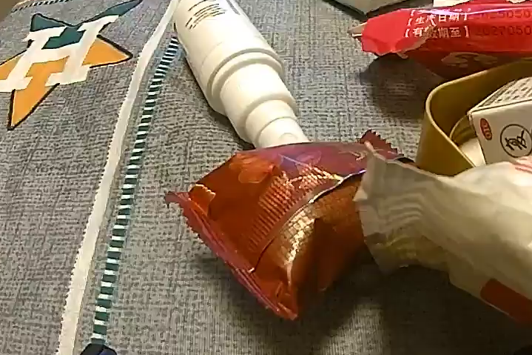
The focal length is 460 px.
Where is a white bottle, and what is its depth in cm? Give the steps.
Location: (239, 69)
Endpoints: (201, 90), (276, 52)
Span in the image = sqrt((276 - 201)^2 + (90 - 52)^2) = 84 px
Real span: about 2.9 cm
Depth = focal length * real span / span in the image = 460 * 2.9 / 84 = 15.9 cm
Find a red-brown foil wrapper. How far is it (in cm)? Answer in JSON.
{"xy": [283, 221], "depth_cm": 9.3}
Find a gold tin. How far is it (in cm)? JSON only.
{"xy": [450, 110], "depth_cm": 13.2}
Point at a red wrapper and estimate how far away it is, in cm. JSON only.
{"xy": [476, 28], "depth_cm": 13.0}
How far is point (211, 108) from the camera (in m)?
0.164
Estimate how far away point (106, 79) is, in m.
0.179
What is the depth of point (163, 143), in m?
0.155
